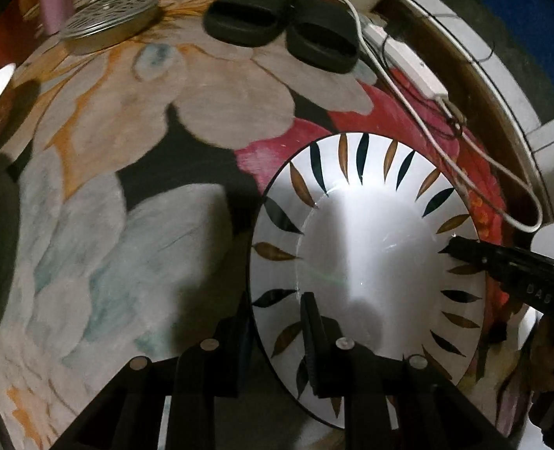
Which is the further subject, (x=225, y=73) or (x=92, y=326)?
(x=225, y=73)

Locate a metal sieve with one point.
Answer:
(111, 13)

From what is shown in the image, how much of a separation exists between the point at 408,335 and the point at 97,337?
218 millimetres

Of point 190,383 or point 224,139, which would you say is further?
point 224,139

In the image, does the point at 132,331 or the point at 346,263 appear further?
the point at 346,263

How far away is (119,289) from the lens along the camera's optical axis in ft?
0.410

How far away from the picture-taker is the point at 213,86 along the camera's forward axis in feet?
0.617

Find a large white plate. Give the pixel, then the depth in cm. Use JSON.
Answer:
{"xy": [368, 251], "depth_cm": 16.3}

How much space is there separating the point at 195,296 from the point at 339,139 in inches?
5.44

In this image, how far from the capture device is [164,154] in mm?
158

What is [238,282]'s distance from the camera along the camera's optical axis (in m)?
0.149

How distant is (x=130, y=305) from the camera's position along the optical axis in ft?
0.409

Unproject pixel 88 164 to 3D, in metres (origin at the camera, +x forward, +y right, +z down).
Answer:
(0.138, -0.143, -0.048)

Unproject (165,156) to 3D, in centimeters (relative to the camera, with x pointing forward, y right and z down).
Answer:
(15.8, -8.1, -5.1)

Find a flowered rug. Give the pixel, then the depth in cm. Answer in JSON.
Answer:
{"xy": [126, 134], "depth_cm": 15.3}

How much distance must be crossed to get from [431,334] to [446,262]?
63 millimetres

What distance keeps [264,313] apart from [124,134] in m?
0.167

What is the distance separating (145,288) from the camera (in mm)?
131

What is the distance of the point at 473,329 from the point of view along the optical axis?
0.133 meters

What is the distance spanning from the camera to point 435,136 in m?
0.280
